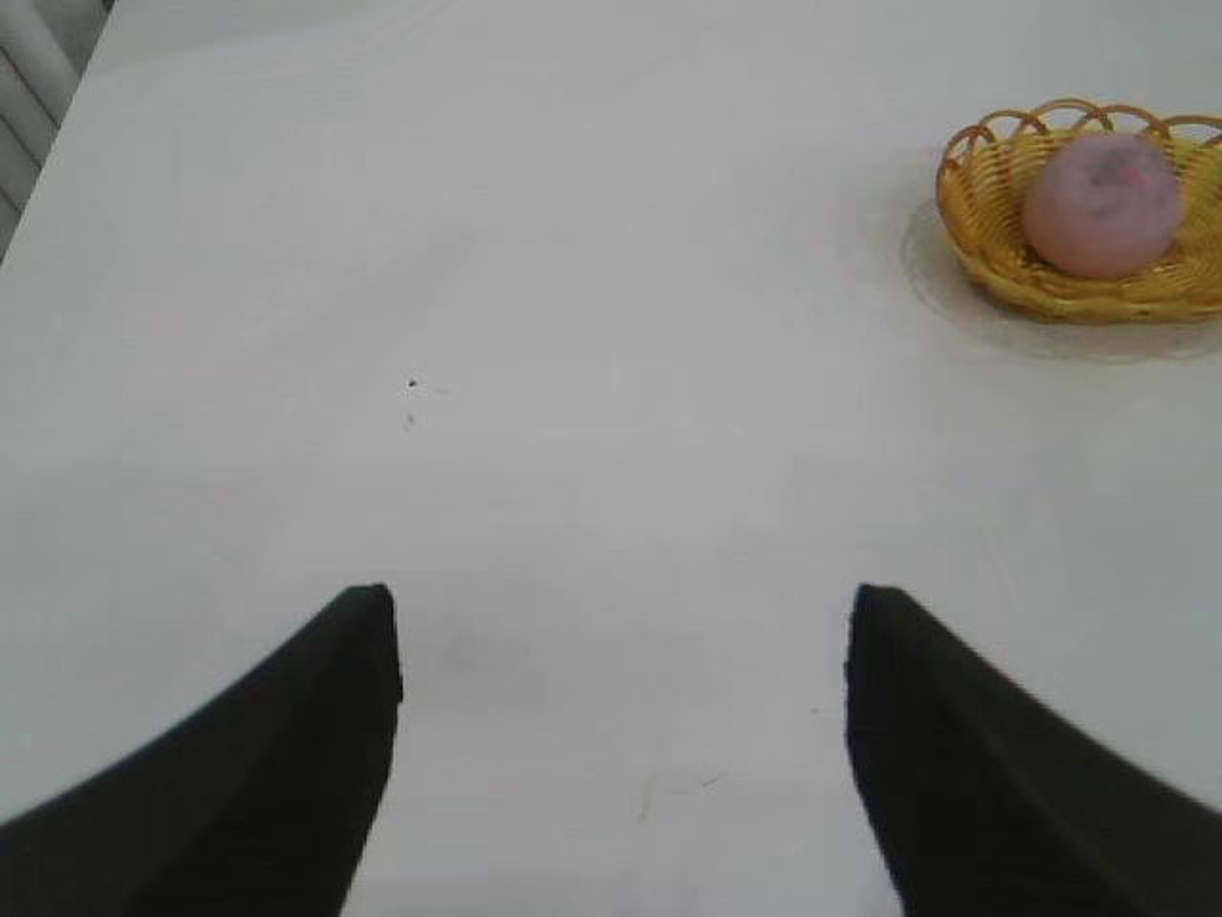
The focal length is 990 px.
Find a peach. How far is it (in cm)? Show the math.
Pixel: (1100, 201)
Opposite edges: (1102, 132), (1102, 277)
Apparent size = 277 − 132 = 145 px
Real size ≈ 5.7 cm
Distance from the camera = focal length × real size / apparent size = 990 × 5.7 / 145 = 38.9 cm
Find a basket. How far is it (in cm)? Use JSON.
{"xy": [984, 216], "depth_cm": 40.8}
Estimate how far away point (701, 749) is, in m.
0.300
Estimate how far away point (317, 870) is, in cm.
9.7
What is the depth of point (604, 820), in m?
0.288
